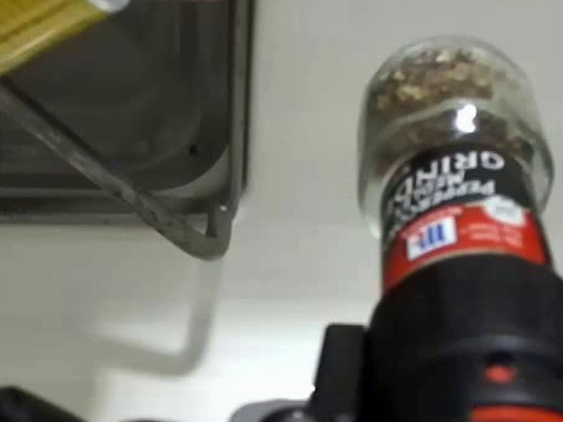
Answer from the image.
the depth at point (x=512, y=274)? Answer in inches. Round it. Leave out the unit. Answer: 6
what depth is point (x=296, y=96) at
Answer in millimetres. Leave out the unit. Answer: 317
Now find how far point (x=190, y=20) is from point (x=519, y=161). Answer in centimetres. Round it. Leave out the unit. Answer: 15
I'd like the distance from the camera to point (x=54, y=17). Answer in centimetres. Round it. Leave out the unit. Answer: 20
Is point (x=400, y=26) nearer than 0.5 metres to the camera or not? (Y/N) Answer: Y.
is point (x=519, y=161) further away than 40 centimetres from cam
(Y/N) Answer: N.
